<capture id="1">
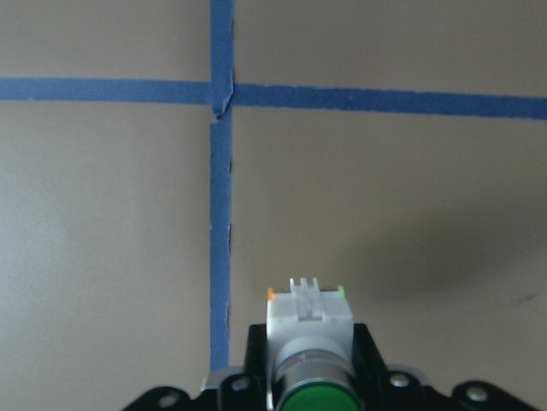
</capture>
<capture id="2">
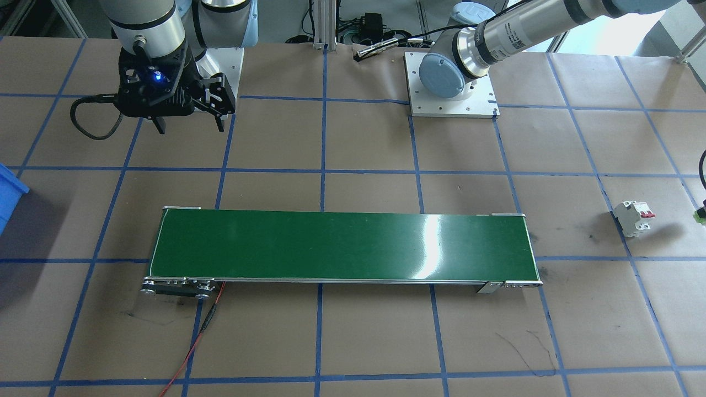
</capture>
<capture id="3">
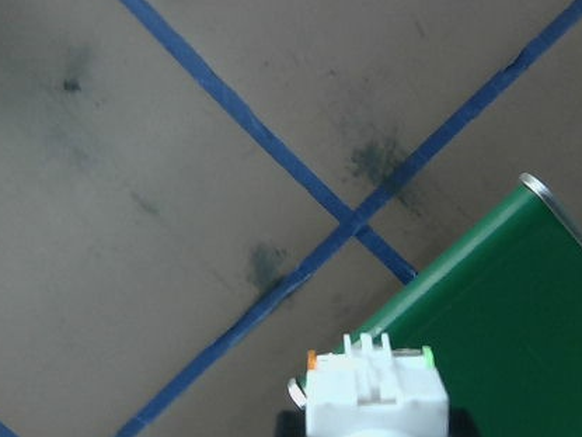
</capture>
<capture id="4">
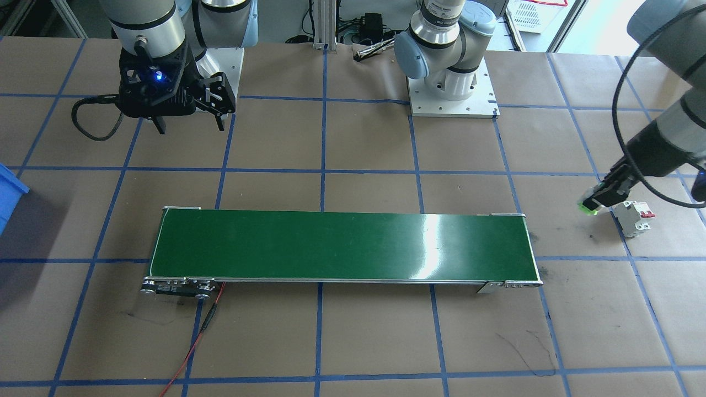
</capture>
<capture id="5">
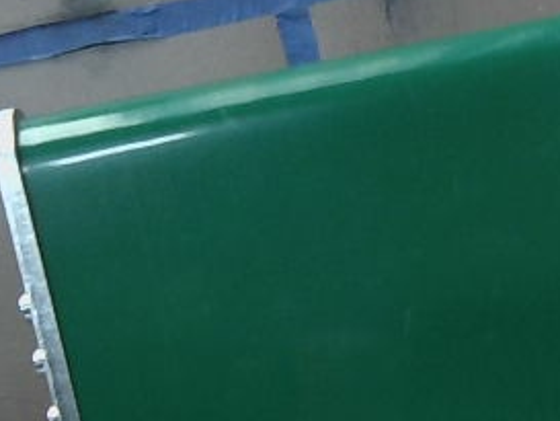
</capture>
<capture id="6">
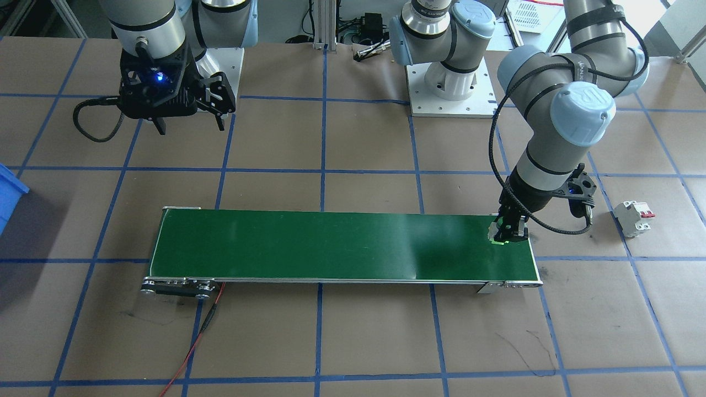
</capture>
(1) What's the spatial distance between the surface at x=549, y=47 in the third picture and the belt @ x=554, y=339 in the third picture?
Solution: 6.4 inches
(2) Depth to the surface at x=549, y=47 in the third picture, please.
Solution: 14.2 inches
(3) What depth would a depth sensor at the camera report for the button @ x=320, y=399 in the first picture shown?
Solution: 4.2 inches
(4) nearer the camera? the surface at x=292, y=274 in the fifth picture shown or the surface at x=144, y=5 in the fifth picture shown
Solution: The surface at x=292, y=274 in the fifth picture shown
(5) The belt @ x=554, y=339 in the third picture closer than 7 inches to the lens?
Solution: Nope
